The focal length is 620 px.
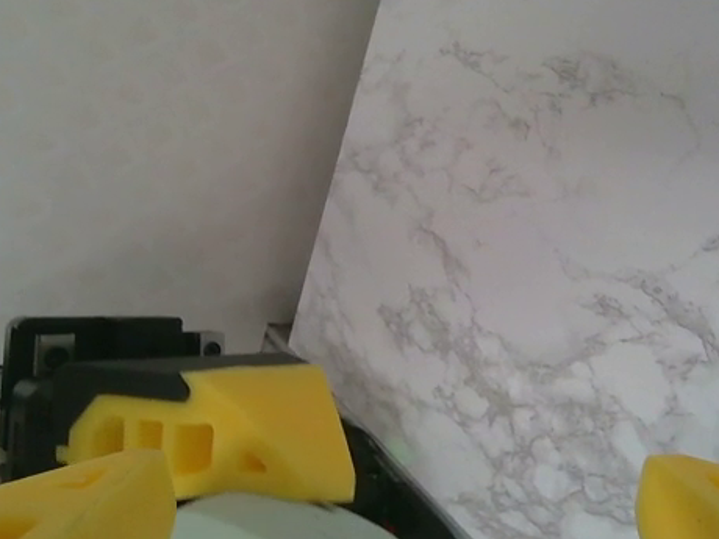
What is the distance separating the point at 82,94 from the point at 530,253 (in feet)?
1.54

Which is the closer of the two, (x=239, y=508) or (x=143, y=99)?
(x=239, y=508)

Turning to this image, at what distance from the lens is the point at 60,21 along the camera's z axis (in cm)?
59.9

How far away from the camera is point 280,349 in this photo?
0.80 m

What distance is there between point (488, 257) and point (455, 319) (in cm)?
6.3

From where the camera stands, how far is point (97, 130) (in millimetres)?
648

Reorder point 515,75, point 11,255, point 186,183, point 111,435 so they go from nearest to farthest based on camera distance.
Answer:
1. point 111,435
2. point 515,75
3. point 11,255
4. point 186,183

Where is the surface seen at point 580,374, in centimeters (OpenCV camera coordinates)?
(15.1, 7.1, 41.4)

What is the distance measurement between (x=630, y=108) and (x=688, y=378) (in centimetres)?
18.1

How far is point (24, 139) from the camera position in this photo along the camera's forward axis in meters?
0.62

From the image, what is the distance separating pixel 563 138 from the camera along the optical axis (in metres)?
0.45

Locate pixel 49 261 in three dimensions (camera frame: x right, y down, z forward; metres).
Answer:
(-0.323, -0.009, 0.666)

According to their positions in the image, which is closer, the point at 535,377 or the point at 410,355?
the point at 535,377

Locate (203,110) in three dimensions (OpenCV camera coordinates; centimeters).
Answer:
(-17.3, -17.9, 69.6)

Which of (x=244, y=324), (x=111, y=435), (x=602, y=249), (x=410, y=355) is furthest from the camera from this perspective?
(x=244, y=324)

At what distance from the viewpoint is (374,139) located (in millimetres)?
667

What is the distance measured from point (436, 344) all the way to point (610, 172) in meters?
0.21

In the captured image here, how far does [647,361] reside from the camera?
1.227ft

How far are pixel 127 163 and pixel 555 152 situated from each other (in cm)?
45.5

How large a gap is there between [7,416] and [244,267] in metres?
0.62

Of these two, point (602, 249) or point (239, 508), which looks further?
point (602, 249)

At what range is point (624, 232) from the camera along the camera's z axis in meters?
0.40

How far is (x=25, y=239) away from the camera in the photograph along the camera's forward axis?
0.65m
